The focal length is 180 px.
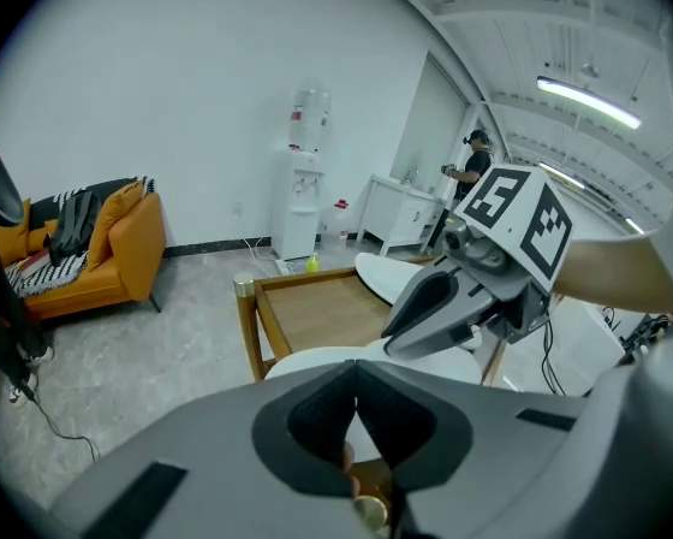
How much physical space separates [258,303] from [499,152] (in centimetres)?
573.4

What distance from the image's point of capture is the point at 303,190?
4.151 ft

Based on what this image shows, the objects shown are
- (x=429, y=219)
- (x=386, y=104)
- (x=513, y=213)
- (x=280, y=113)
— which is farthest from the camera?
(x=429, y=219)

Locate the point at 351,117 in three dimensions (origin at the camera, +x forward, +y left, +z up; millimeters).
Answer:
(1319, -108, 1330)

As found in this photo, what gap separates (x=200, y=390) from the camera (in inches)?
23.43

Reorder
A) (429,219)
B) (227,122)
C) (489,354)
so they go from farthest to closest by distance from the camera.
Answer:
1. (429,219)
2. (227,122)
3. (489,354)

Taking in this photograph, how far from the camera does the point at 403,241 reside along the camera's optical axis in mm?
2000

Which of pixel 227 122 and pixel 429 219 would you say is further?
pixel 429 219

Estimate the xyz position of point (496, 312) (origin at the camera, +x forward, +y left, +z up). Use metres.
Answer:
(0.111, -0.125, -0.034)

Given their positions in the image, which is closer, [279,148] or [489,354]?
[489,354]

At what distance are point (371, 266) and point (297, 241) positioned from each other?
120.3 centimetres

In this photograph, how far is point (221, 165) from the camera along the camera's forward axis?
1.10 meters

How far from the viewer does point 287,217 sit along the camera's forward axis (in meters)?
1.30

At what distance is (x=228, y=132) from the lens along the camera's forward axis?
99.4 centimetres

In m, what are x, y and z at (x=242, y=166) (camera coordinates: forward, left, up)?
(1.177, 0.704, 0.756)

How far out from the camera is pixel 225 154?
3.505ft

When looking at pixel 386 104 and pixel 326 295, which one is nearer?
pixel 326 295

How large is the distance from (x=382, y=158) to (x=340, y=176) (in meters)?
0.56

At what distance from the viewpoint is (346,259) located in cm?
178.2

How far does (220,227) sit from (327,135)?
1162mm

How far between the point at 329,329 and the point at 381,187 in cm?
187.4

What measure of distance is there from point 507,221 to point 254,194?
61.93 inches

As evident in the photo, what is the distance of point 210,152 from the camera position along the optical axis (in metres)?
1.01
